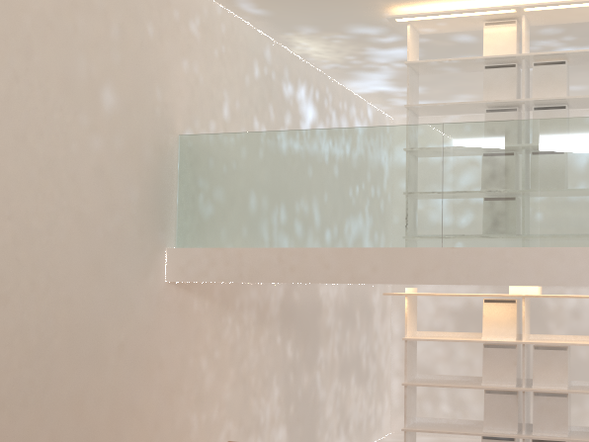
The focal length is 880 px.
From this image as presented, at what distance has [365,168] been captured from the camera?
549 cm

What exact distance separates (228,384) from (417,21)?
10.1 feet

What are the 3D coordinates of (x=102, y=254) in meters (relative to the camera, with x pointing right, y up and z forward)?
(-1.11, -0.20, 5.21)

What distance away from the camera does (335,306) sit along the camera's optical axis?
8.88 metres

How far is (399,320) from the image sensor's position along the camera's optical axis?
10704mm

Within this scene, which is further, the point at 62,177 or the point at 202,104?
the point at 202,104

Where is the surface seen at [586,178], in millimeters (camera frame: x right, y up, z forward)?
(1694, 247, 4967)

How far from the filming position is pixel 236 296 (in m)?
6.81

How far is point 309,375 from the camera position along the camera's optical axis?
8.21m

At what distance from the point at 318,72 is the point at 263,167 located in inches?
118

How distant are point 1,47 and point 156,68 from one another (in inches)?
56.6

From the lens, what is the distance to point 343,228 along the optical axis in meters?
5.52

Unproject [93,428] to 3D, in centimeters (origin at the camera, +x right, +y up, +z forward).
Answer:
(-114, -118, 511)

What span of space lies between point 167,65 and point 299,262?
161cm

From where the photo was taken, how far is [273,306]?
24.4ft

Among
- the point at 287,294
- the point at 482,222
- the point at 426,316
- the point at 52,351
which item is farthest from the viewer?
the point at 426,316

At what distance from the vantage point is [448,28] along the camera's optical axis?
671 centimetres

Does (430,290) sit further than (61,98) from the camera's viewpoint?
Yes

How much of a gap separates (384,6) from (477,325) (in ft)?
16.5

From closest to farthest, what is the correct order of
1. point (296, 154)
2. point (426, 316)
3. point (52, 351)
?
point (52, 351), point (296, 154), point (426, 316)

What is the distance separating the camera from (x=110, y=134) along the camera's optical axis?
17.4 ft

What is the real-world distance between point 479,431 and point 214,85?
3171 mm

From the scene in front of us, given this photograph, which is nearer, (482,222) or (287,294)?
(482,222)
